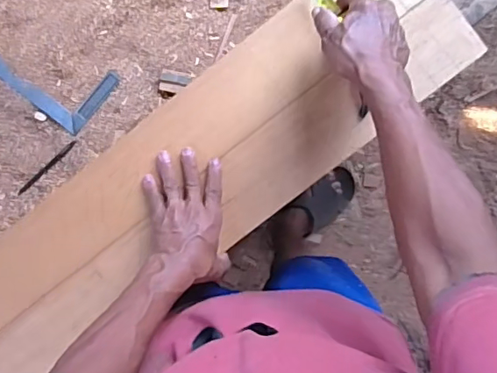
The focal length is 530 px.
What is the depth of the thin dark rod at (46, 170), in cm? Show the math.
Opposite edges: (17, 195), (77, 140)
Actual span ≈ 14.8 cm
Span in pixels = sqrt((77 - 17)^2 + (195 - 140)^2) = 81 px
Distance = focal length * actual span / span in pixels = 530 * 14.8 / 81 = 96.8 cm
